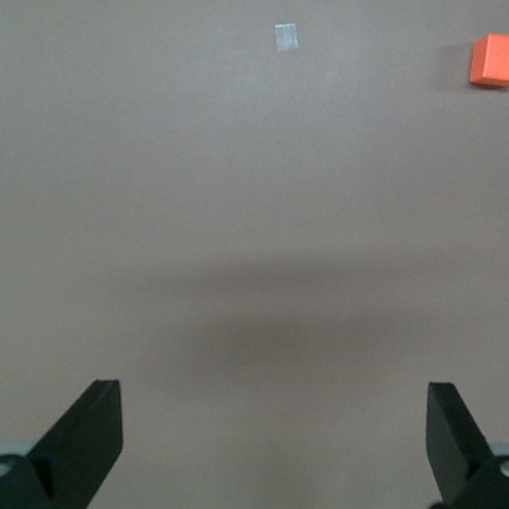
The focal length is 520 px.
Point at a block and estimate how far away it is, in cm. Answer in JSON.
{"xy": [501, 56], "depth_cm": 57.0}
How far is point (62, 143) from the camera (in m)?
0.61
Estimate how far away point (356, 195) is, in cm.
63.3
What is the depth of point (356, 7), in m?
0.61
